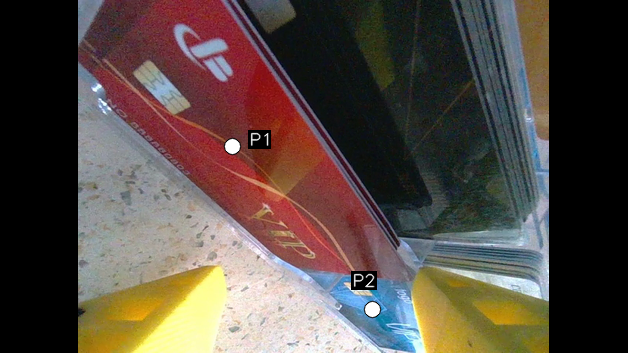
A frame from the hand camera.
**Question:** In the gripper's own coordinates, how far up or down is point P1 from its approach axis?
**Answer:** 4.6 cm up

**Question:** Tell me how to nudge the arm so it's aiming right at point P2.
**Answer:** 2.4 cm right, then 3.4 cm down

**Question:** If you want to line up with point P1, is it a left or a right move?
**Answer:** Left

